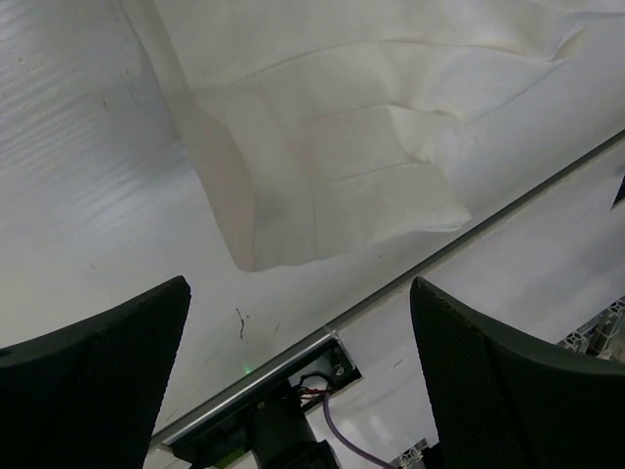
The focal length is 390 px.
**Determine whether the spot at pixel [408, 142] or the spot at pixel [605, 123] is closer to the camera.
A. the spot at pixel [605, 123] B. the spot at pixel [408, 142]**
B

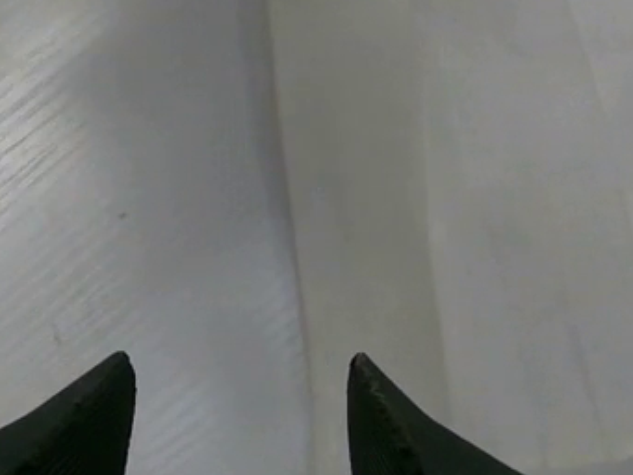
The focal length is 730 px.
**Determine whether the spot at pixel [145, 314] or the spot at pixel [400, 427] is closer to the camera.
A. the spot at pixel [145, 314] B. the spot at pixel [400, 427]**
B

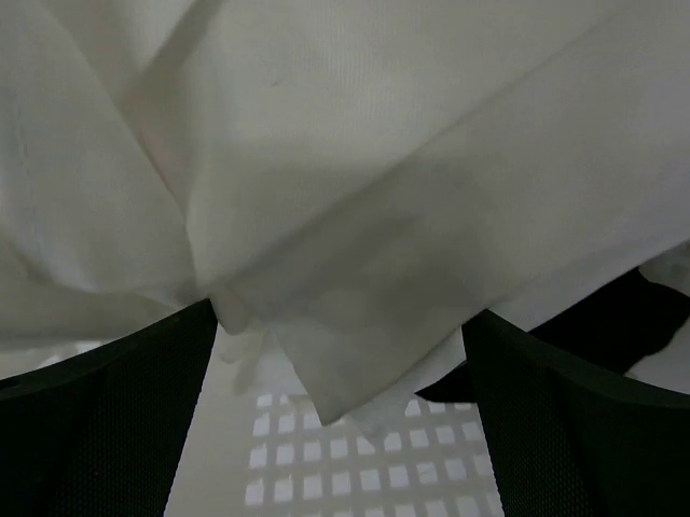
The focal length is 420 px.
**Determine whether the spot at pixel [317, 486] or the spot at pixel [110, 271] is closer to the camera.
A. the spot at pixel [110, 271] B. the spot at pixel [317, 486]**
A

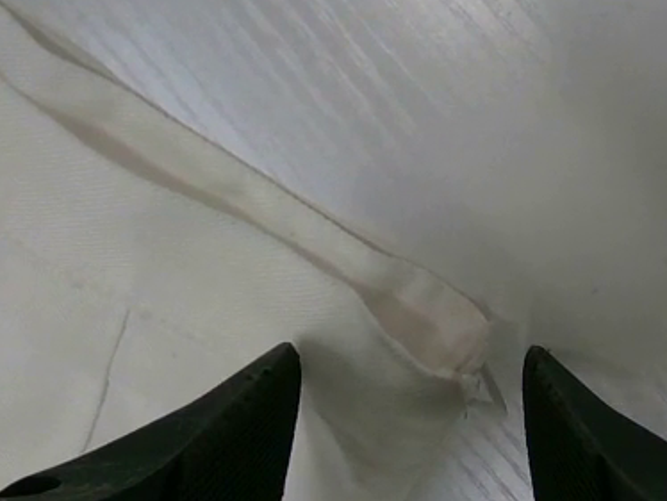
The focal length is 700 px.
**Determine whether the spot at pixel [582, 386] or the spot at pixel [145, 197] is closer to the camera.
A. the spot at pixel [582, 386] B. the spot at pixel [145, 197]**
A

